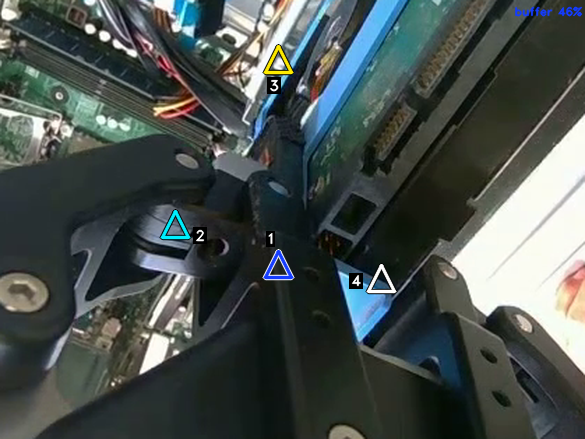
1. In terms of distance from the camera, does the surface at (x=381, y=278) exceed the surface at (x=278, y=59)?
No.
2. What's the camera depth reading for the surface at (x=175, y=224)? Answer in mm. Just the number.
103
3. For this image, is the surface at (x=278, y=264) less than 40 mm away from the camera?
No.
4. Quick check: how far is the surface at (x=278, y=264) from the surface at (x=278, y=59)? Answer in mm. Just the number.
139
